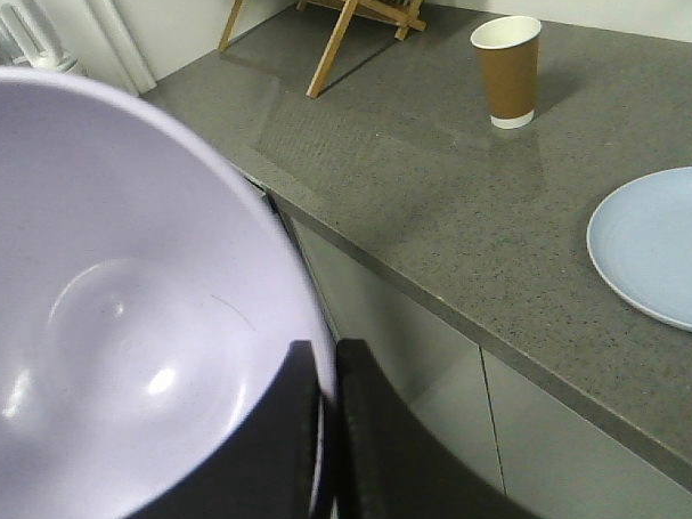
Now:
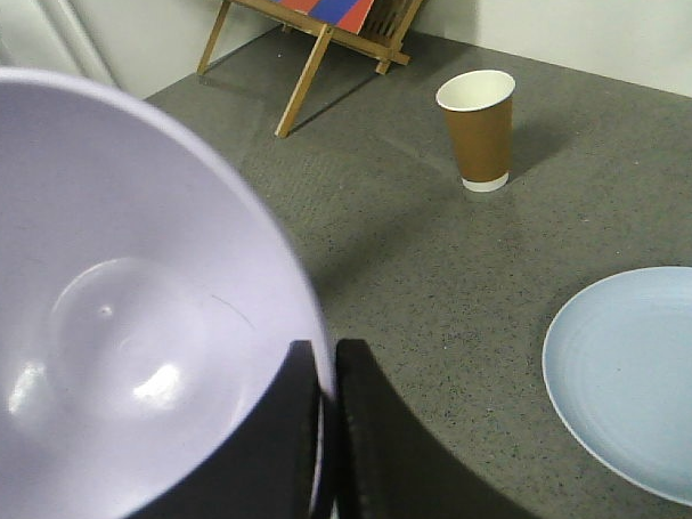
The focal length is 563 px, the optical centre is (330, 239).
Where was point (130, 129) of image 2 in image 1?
moved
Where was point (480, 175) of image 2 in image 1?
[509, 111]
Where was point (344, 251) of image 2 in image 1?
[389, 184]
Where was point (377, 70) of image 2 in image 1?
[397, 35]
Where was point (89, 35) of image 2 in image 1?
[118, 13]
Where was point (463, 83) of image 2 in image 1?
[493, 27]
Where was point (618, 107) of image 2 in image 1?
[625, 53]
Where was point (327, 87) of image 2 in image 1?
[349, 54]
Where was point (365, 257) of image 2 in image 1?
[409, 187]
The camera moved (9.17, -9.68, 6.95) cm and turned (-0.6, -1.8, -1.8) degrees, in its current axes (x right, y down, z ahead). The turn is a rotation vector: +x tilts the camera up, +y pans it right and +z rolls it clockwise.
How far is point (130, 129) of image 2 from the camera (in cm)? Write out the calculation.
Match in image 1: it moved, so can't triangulate
Estimated depth ≈ 13.2 cm
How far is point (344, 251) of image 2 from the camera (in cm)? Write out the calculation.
Match in image 1: (389, 184)
Lens distortion: small
With the camera's turn undone = (389, 184) rotated by (0.6, 1.8, 1.8) degrees = (409, 180)
Parallax in y = 180 − 251 = -71 px
Pixels from centre = 180 − 239 = -59 px
Depth = (focal length × move down − pixels from centre × move ahead) ÷ parallax = (563 × (-9.68) − (-59) × 6.95) ÷ (-71) = (-5449.84 − (-410.05)) ÷ (-71) = -5039.79 ÷ (-71) = 71.0 cm
